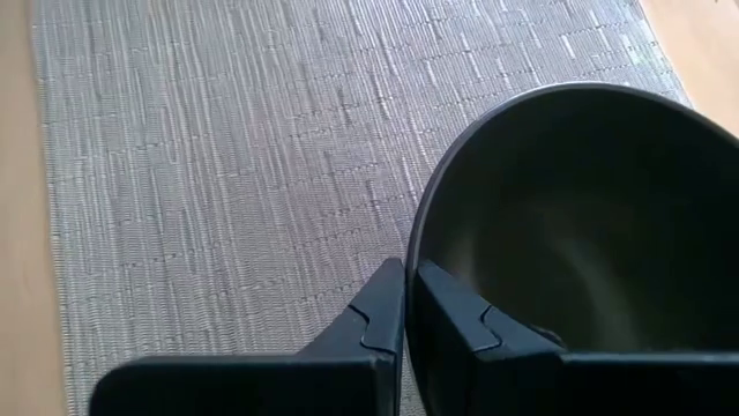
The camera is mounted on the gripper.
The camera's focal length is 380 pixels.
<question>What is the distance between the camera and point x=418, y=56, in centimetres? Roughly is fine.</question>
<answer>about 22 cm</answer>
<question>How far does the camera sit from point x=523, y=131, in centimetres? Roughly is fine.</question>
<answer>about 13 cm</answer>
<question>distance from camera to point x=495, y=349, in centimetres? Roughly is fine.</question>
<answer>about 6 cm</answer>
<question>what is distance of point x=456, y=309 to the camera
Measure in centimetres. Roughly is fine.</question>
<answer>about 7 cm</answer>
